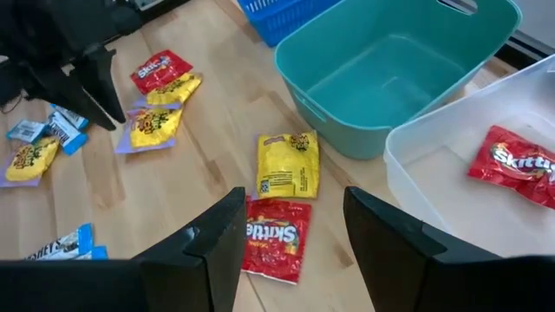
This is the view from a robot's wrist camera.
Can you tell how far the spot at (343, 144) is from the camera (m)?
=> 0.265m.
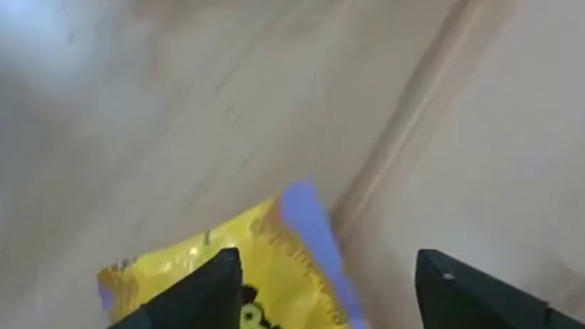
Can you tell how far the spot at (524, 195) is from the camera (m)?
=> 0.138m.
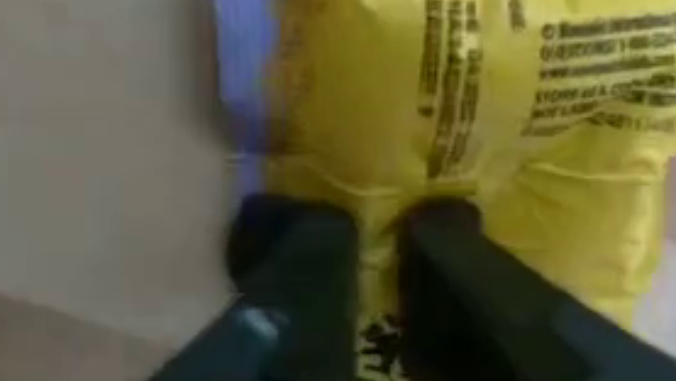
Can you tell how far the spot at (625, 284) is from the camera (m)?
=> 0.115m.
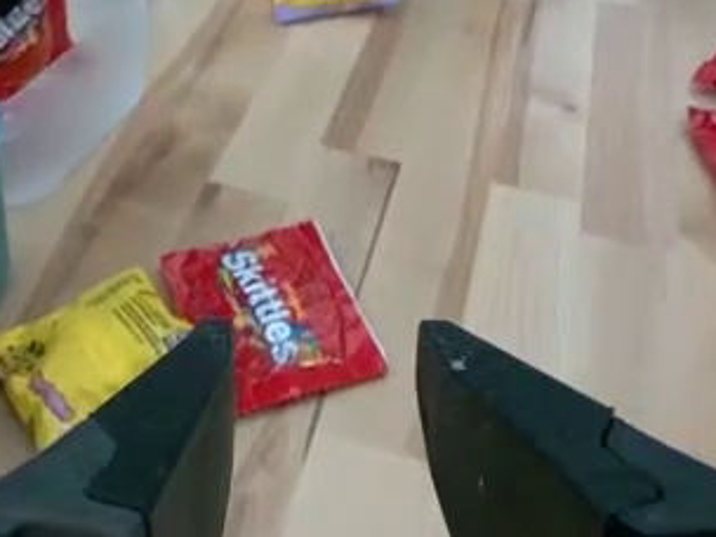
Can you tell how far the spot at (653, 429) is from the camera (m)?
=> 0.300m.
